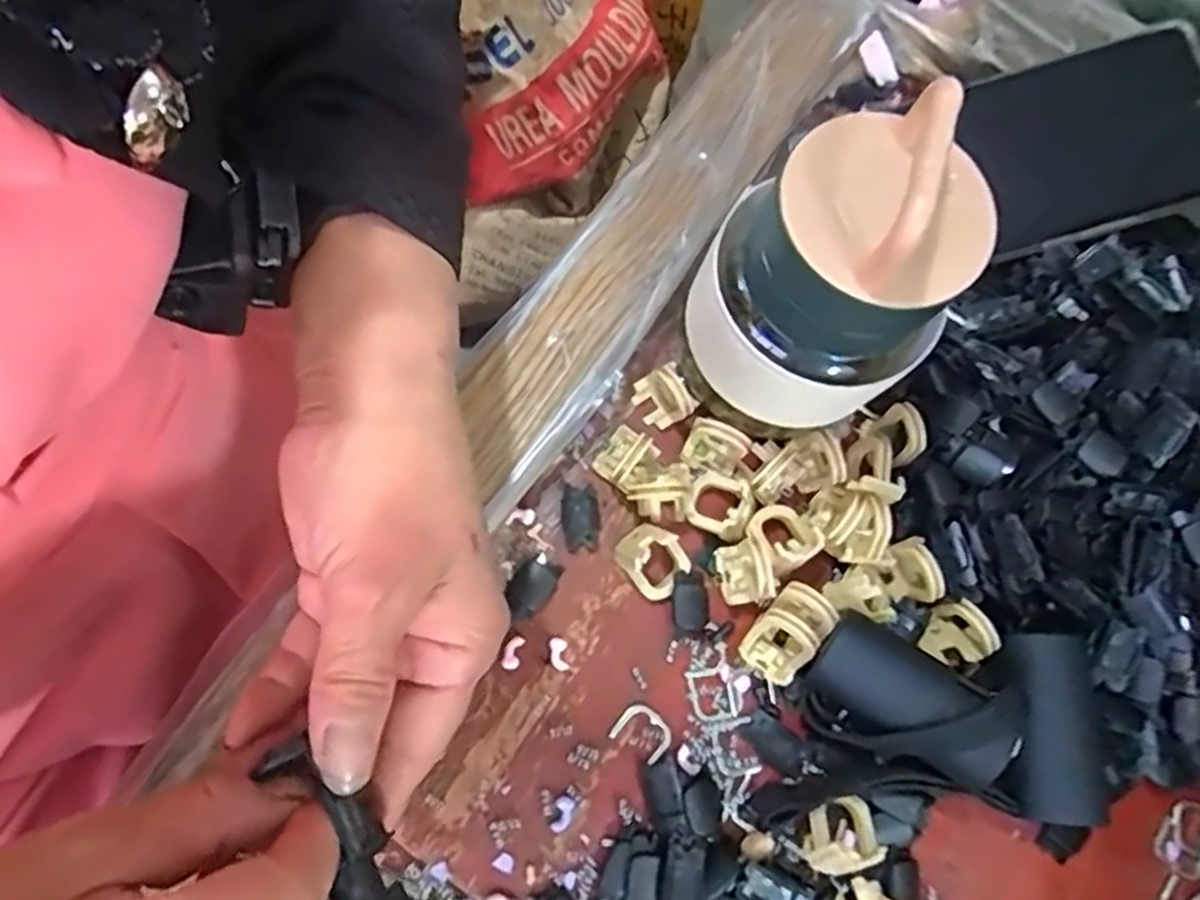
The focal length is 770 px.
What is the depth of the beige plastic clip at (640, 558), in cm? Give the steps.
Opposite edges: (625, 535), (671, 594)
Actual size ≈ 2.7 cm
Size in the image = √((671 − 625)² + (594 − 535)²) = 75 px
Depth = focal length × actual size / size in the image = 770 × 2.7 / 75 = 27.7 cm
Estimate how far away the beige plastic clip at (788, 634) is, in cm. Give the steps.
Opposite edges: (823, 595), (755, 671)
Actual size ≈ 3.6 cm
Size in the image = √((823 − 755)² + (671 − 595)²) = 102 px
Depth = focal length × actual size / size in the image = 770 × 3.6 / 102 = 27.2 cm
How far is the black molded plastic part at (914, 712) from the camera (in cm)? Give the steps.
Opposite edges: (812, 660), (1016, 755)
Actual size ≈ 7.4 cm
Size in the image = √((1016 − 812)² + (755 − 660)²) = 225 px
Depth = focal length × actual size / size in the image = 770 × 7.4 / 225 = 25.3 cm
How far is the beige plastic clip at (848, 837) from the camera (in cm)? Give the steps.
Opposite edges: (801, 848), (887, 848)
Actual size ≈ 2.8 cm
Size in the image = 887 − 801 = 86 px
Depth = focal length × actual size / size in the image = 770 × 2.8 / 86 = 25.1 cm
